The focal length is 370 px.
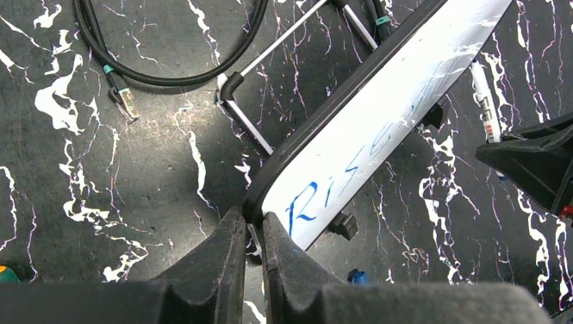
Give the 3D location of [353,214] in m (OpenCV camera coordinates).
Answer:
(0.063, 0.050, 0.356)

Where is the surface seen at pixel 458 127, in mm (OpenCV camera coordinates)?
(185, -37, 415)

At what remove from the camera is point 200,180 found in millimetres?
300

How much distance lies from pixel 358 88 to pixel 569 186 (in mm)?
235

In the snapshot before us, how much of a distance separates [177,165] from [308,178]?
6.49 inches

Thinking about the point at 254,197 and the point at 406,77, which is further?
the point at 406,77

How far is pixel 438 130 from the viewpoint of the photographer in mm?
403

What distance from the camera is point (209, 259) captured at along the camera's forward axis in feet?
0.292

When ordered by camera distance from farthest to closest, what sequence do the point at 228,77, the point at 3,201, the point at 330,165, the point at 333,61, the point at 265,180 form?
1. the point at 333,61
2. the point at 228,77
3. the point at 3,201
4. the point at 330,165
5. the point at 265,180

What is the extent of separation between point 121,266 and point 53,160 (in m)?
0.093

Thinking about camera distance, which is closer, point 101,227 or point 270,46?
point 101,227

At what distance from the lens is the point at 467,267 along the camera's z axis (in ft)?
1.369

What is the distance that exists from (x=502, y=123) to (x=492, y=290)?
47.1 centimetres

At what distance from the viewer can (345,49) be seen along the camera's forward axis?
0.360 meters

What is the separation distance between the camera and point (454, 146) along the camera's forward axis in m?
0.412

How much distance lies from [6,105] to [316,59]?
251mm

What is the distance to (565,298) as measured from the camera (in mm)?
485

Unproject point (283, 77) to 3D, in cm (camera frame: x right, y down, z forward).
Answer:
(-0.3, -7.4, 33.2)

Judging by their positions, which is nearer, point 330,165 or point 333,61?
point 330,165

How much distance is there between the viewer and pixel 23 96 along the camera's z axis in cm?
24.9

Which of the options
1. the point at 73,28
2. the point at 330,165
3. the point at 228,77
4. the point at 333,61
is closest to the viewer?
the point at 330,165

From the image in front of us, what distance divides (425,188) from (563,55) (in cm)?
27.5

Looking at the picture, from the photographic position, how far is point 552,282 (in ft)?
1.557
